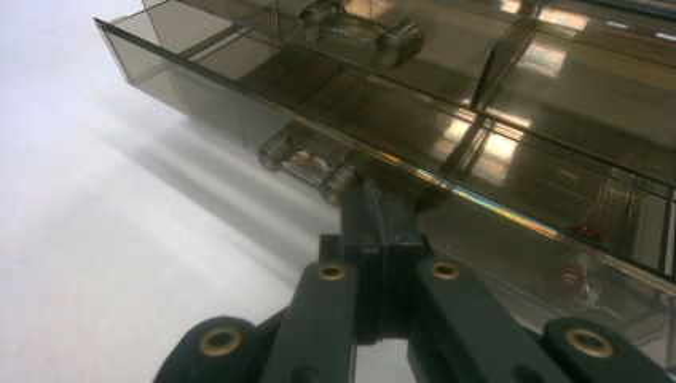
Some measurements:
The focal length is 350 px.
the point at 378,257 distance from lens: 0.075 m
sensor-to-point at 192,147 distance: 0.195 m
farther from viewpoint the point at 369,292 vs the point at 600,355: the point at 369,292
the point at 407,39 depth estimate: 0.091 m
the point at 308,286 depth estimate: 0.064 m
